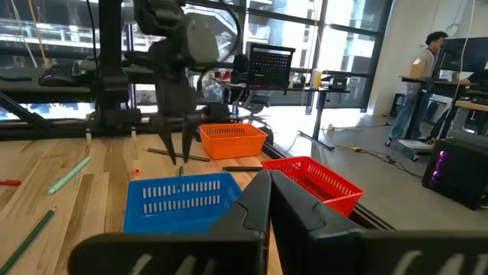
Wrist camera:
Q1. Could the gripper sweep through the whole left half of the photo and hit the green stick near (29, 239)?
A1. yes

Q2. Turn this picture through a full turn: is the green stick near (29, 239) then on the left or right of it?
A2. left

